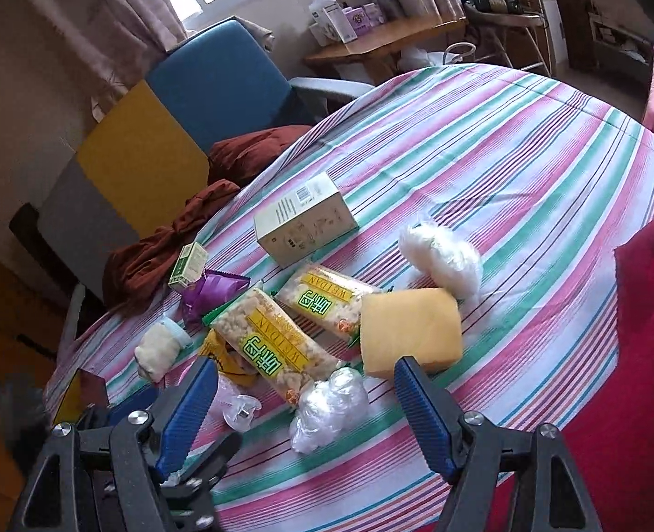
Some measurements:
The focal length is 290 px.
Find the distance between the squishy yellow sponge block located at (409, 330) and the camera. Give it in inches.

Somewhere near 7.0 in.

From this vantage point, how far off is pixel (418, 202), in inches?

Its depth is about 11.7 in.

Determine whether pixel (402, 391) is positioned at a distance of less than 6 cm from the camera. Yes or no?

No.

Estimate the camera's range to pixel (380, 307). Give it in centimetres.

Close to 18.9 cm.

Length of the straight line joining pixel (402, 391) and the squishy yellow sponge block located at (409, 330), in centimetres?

It's about 8.0 cm.

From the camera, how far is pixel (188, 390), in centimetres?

The camera is 8.1 cm from pixel (188, 390).

